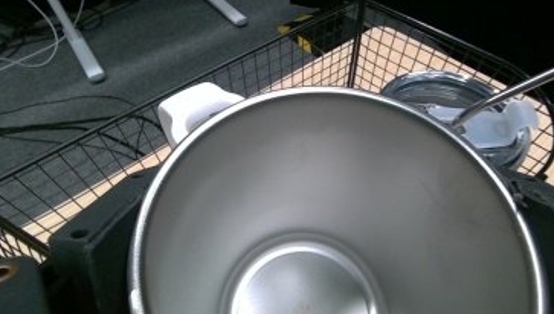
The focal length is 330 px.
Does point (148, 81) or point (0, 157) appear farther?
point (148, 81)

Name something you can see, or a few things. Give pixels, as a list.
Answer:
- basket (263, 64)
- clear lid (473, 121)
- metal straw (525, 87)

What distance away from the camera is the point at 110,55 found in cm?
161.0

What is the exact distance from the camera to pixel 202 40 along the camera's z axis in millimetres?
1672

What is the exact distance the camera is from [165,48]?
1.636m

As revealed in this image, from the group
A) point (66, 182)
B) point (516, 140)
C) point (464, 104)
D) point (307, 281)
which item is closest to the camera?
point (307, 281)

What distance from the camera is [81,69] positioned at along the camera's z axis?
154.6 centimetres

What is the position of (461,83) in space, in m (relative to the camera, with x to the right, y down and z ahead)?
(0.119, -0.048, 0.206)

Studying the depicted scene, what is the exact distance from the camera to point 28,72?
1545 millimetres

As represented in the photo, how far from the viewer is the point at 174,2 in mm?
1915

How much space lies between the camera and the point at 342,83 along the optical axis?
0.477 metres

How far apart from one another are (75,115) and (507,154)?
1518 millimetres

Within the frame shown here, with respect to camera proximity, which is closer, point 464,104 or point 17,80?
point 464,104

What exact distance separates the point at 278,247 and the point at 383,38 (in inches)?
20.72

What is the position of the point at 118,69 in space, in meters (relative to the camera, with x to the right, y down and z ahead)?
(-0.715, -0.396, 1.542)

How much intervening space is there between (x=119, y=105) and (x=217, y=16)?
765 millimetres

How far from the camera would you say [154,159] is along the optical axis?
1.317 feet

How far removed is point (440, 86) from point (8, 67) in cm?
193.0
